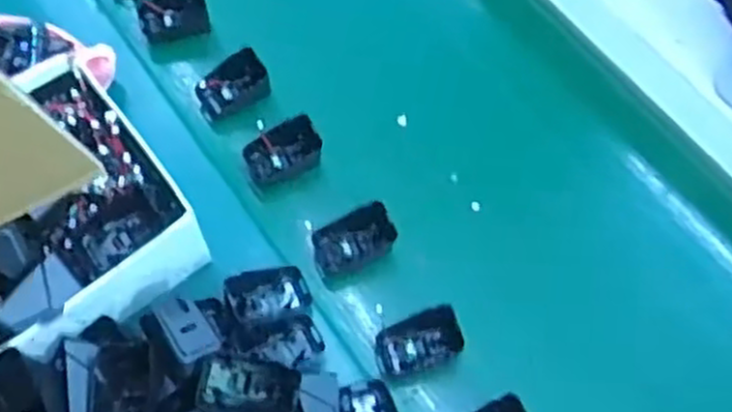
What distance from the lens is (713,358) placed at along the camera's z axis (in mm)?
741

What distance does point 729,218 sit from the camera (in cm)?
75.9

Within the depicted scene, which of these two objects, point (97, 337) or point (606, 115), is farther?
point (606, 115)

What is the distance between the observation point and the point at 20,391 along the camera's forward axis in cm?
55.7

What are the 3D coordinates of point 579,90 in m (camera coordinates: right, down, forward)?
(0.221, -0.119, 0.794)

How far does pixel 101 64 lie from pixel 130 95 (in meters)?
0.05

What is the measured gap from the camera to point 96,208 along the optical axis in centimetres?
62.3

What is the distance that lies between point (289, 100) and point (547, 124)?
0.33m

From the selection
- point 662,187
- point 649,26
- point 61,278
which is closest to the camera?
point 61,278

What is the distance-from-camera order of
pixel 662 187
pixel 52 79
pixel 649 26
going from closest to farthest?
pixel 52 79
pixel 662 187
pixel 649 26

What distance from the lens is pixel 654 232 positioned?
785 millimetres

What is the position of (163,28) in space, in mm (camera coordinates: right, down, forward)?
(-204, -179, 790)

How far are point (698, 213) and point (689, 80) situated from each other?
220mm

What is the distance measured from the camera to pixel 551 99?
0.81m

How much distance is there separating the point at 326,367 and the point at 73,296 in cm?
20.0

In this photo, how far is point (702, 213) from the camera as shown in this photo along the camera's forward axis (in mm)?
753

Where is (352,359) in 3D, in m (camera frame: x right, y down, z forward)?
(-0.011, 0.125, 0.636)

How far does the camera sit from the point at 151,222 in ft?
2.00

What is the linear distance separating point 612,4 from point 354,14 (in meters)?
0.34

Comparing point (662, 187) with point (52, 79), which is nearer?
point (52, 79)

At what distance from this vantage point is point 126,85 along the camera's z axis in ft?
2.54

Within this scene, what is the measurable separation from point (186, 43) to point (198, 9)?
0.122 feet
